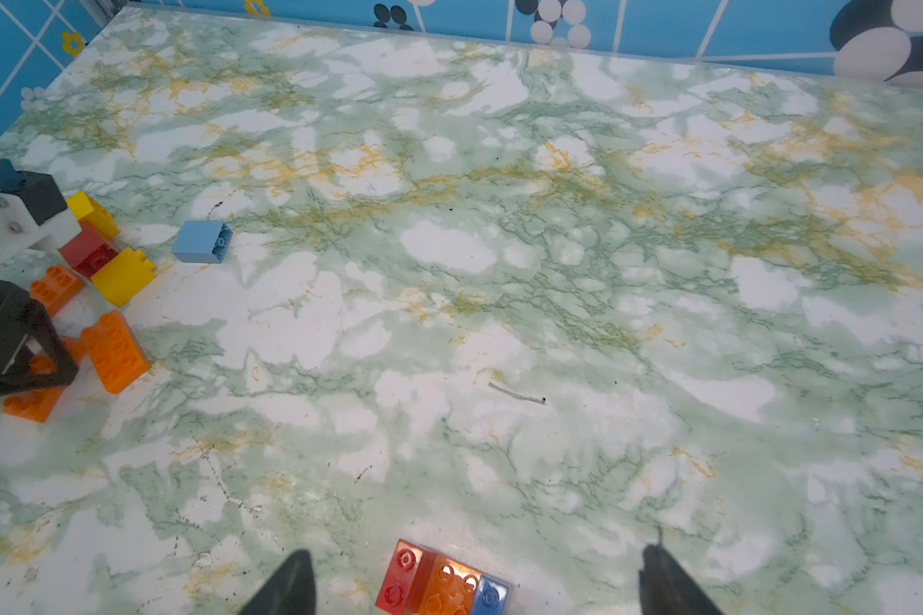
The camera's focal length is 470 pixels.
Compared with panning left, does panning the camera right carry less or more chance of the tall blue plastic brick at (x=204, y=236) blocking the middle of the view?

less

Imagine walking toward the camera from a point far beyond both objects along its line of sight. Which would you reach first, the tall red plastic brick at (x=411, y=560) or the tall blue plastic brick at (x=204, y=236)?

the tall blue plastic brick

Keeping the tall blue plastic brick at (x=204, y=236) visible while masking the tall red plastic brick at (x=411, y=560), from which side of the image should a card slide in: right or left?

right

Suppose a cable pulls the tall blue plastic brick at (x=204, y=236) and the tall red plastic brick at (x=411, y=560) toward the lens at the same speed. Does the tall blue plastic brick at (x=204, y=236) arrive first?

no

